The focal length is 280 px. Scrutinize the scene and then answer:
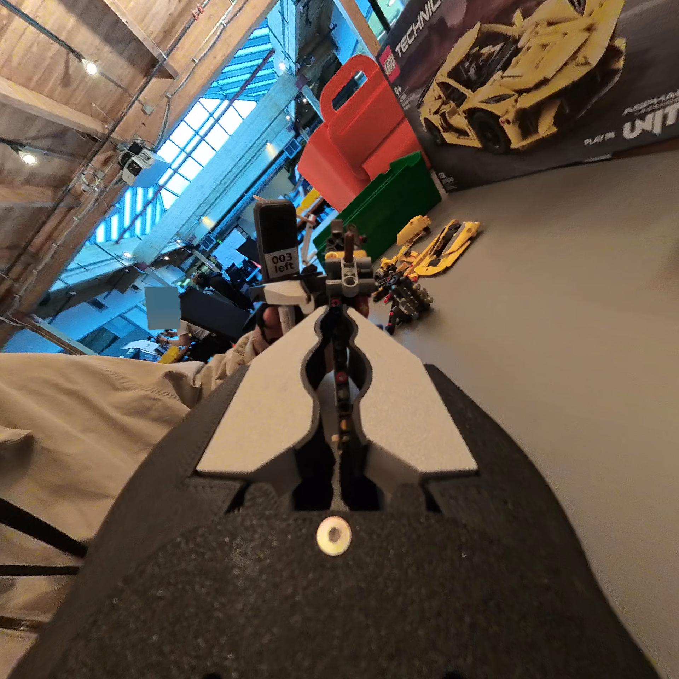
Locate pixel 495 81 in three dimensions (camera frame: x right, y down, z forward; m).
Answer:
(0.189, -0.312, 0.343)

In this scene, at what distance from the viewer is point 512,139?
15.07 inches

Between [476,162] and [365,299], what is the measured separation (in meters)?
0.45

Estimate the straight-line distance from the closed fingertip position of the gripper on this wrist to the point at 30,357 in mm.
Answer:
487

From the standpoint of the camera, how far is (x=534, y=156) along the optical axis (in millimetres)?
374

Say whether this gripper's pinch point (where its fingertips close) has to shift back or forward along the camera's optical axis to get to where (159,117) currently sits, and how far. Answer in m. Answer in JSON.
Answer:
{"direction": "forward", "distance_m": 3.964}

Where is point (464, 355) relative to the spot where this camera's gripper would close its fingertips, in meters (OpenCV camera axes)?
(0.117, 0.030, 0.113)

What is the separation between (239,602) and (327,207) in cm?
371.2

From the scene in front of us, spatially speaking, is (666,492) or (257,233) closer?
(666,492)

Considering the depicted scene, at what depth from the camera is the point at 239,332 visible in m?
1.38

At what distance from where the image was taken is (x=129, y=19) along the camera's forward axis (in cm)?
285.2

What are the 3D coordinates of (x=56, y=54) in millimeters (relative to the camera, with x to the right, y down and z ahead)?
(-2863, -2877, 2877)

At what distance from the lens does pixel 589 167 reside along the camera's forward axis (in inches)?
12.69

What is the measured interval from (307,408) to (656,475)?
172 millimetres

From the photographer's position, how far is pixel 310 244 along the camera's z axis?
1289mm

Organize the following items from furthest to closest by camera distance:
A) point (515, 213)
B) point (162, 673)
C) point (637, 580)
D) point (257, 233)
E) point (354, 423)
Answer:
point (515, 213), point (257, 233), point (637, 580), point (354, 423), point (162, 673)

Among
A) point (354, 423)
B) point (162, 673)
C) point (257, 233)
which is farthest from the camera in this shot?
point (257, 233)

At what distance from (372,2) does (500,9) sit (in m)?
2.84

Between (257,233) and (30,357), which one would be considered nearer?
(257,233)

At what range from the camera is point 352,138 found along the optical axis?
696 millimetres

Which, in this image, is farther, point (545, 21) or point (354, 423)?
point (545, 21)

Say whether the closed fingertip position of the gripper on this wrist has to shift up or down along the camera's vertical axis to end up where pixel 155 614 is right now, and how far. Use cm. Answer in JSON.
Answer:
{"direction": "down", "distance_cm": 5.5}

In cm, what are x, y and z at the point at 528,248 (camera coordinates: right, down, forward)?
(20.1, -9.7, 30.4)

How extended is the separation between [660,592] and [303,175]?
1.14m

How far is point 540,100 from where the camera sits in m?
0.32

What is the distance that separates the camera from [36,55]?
8.980ft
